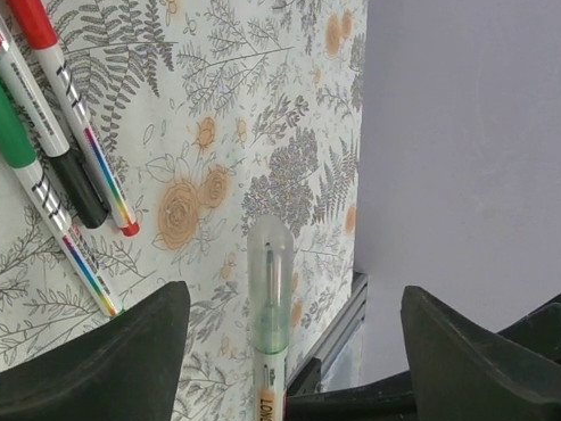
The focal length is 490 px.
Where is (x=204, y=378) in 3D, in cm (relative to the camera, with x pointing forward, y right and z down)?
(36.1, -5.6, 12.5)

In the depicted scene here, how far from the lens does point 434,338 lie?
10.8 cm

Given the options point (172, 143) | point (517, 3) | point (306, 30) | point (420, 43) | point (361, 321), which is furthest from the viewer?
point (361, 321)

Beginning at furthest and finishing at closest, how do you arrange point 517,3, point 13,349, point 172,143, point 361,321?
point 361,321
point 517,3
point 172,143
point 13,349

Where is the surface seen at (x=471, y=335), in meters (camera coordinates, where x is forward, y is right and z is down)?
(0.098, 0.040, 0.026)

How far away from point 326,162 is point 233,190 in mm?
188

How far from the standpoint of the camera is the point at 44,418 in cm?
6.5

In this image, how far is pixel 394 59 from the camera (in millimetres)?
629

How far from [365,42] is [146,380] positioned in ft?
1.980

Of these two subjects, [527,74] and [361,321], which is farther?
[361,321]

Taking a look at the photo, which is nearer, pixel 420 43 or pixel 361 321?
pixel 420 43

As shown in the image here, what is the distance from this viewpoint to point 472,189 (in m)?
0.641

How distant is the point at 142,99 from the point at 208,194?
0.287ft

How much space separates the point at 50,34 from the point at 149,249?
0.420ft

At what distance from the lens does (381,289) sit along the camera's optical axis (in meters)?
0.754

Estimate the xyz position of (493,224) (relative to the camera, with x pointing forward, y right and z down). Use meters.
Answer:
(0.643, 0.287, 0.019)

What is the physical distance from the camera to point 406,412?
0.563 feet

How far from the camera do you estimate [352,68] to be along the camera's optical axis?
561mm

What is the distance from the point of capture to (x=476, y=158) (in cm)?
62.6

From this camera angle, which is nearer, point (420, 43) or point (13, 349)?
point (13, 349)

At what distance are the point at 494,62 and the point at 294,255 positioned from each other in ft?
1.130

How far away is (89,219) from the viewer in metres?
0.231

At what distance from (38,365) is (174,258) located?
0.226 metres
